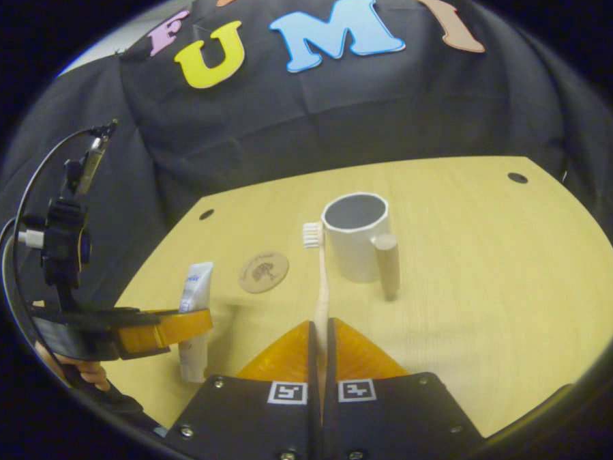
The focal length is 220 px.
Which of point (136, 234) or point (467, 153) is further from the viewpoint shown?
point (136, 234)

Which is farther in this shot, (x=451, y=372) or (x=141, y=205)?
(x=141, y=205)

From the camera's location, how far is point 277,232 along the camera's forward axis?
42.5 cm

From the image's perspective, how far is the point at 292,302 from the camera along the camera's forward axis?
0.276 m

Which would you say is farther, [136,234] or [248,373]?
[136,234]

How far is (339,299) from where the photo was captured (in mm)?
259

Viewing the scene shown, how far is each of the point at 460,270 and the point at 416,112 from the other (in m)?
0.492

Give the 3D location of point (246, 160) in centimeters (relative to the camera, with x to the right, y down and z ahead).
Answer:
(-21.1, -27.3, 71.1)

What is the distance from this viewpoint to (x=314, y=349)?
103 mm

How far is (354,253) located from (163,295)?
378 mm

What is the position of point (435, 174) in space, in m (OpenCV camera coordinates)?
(0.311, -0.157, 0.452)

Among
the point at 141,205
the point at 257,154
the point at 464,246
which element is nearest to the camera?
the point at 464,246

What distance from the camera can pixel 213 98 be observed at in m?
0.583

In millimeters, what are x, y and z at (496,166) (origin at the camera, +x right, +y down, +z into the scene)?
(513, -205, 402)

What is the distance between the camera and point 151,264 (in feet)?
1.539

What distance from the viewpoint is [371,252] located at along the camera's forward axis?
0.233 m

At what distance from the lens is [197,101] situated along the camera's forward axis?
59.3 centimetres

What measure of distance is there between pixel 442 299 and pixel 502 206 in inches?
10.55

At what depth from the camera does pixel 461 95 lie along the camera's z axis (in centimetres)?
36.5

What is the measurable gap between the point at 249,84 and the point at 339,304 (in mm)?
724

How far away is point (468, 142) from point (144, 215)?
4.186 ft

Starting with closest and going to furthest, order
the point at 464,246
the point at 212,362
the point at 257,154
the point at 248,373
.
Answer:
the point at 248,373
the point at 212,362
the point at 464,246
the point at 257,154

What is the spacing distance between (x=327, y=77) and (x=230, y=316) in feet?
2.203
